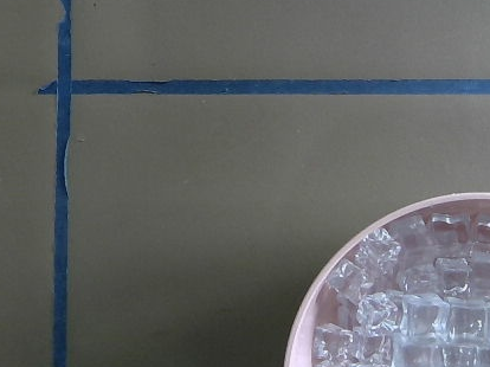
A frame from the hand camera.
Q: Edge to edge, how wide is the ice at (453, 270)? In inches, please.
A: 0.7 inches
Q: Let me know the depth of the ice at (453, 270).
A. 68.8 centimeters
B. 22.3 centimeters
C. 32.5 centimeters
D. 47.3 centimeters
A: C.
